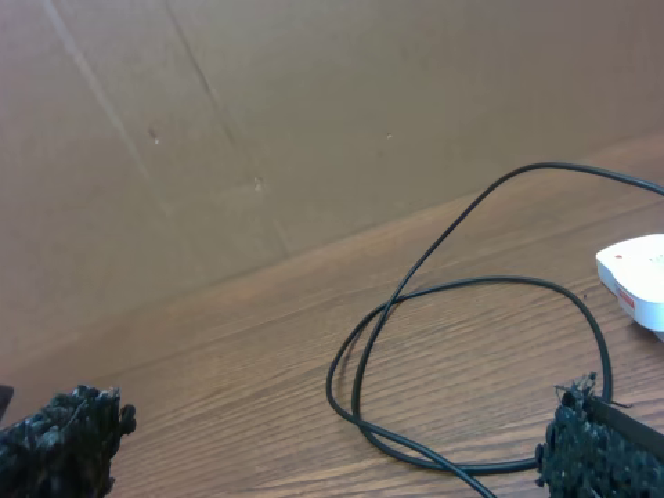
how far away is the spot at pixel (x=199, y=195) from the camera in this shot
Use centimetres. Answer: I'd estimate 63.5 cm.
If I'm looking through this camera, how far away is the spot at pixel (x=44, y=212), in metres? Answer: Roughly 0.662 m.
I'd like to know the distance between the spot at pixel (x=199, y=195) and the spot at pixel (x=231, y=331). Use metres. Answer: About 0.209 m.
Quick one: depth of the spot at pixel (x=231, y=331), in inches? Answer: Its depth is about 21.2 in.
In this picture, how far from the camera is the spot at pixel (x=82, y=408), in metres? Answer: I'd say 0.082 m.
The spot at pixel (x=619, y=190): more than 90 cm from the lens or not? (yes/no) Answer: no
